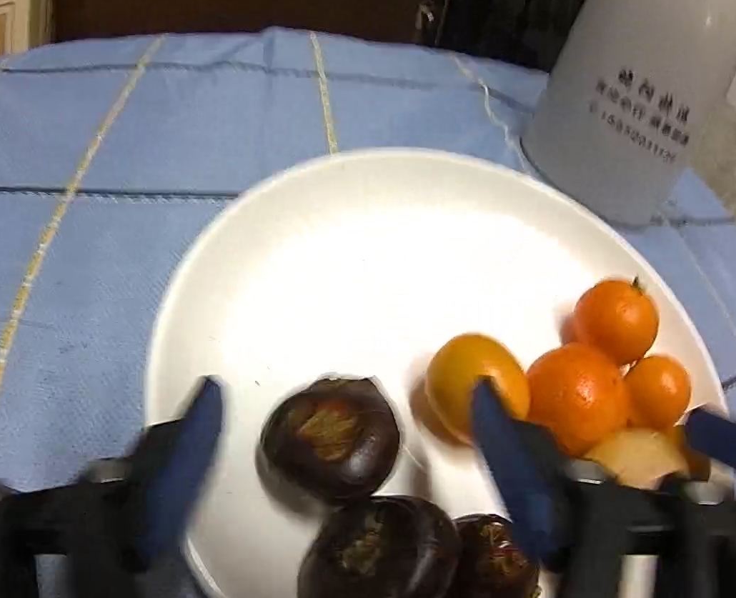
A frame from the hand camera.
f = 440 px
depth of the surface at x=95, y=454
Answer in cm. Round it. The depth is 13cm.
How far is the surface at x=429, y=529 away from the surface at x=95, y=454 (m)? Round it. The distance is about 0.12m.
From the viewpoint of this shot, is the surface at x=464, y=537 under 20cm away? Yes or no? yes
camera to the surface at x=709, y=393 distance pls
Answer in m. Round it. Approximately 0.17m.
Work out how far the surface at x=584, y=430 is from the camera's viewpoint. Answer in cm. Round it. Estimated at 14cm.
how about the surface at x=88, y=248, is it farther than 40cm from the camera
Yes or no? no
